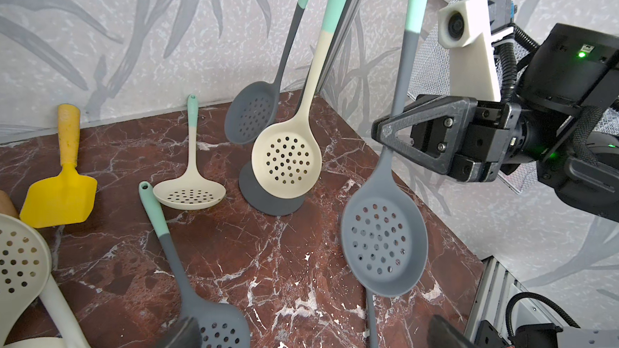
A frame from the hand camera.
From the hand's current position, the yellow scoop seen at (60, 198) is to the left.
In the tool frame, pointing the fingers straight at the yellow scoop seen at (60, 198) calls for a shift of 34.3 cm left and 5.9 cm down.
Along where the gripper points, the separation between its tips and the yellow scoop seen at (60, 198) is 22.0 cm.
